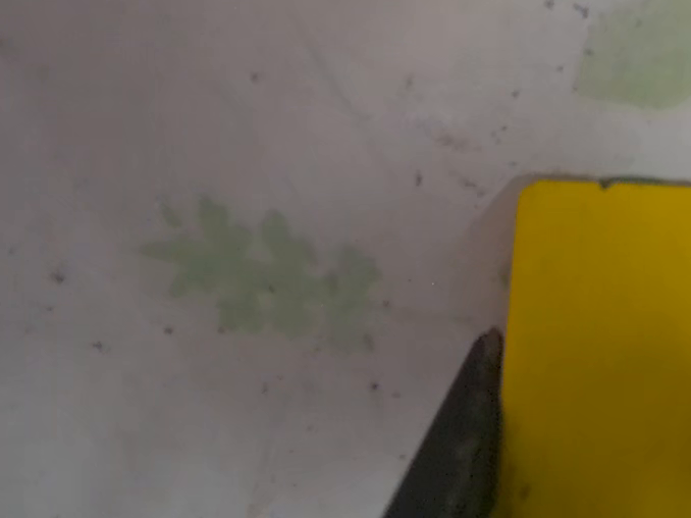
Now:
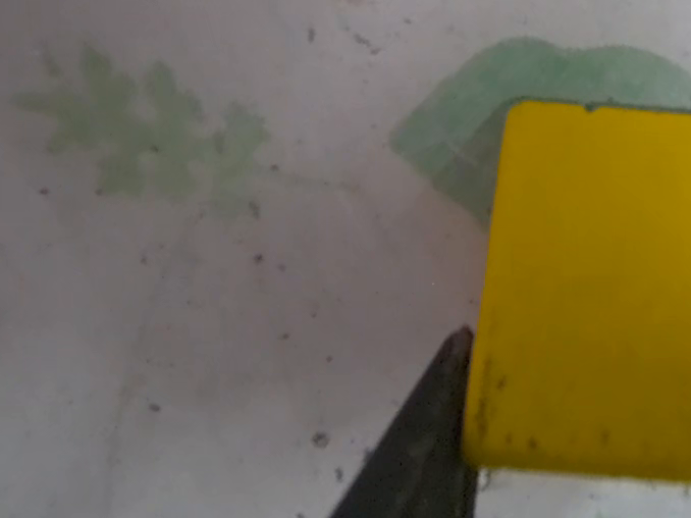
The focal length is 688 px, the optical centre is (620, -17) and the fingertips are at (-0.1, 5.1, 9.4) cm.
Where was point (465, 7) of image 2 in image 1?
[570, 149]
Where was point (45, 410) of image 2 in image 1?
out of view
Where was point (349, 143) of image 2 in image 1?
[458, 279]
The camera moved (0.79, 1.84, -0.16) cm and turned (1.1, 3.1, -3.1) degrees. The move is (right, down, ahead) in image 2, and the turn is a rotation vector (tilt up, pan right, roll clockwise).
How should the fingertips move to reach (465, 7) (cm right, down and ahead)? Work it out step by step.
Match in image 1: (570, 149)
Lens distortion: small
With the camera's turn undone = (570, 149) rotated by (-1.1, -3.1, 3.1) degrees = (523, 160)
Shift in y = 160 - 7 = 153 px
Pixels from centre = 160 - (-17) = 177 px
Depth = (focal length × move down - pixels from centre × move ahead) / shift = (688 × 1.84 - 177 × (-0.16)) / 153 = (1265.92 - (-28.32)) / 153 = 1294.24 / 153 = 8.5 cm
Right of the camera = (x - centre x) × depth / focal length = (465 - 620) × 8.5 / 688 = -1.9 cm
Down from the camera = (y - centre y) × depth / focal length = (7 - (-17)) × 8.5 / 688 = 0.3 cm
Offset = (right, down, depth) - fingertips = (-1.9, 0.3, 8.5) - (-0.1, 5.1, 9.4) = (-1.8, -4.8, -0.9) cm
Between the fingers? no
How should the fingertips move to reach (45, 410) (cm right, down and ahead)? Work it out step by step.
Match in image 1: out of view, so can't triangulate
Depth by eye ≈ 11.1 cm
Right of the camera ≈ -9.3 cm
Down from the camera ≈ 6.5 cm
Offset = (right, down, depth) - fingertips = (-9.3, 6.5, 11.1) - (-0.1, 5.1, 9.4) = (-9.2, 1.4, 1.7) cm
Between the fingers? no
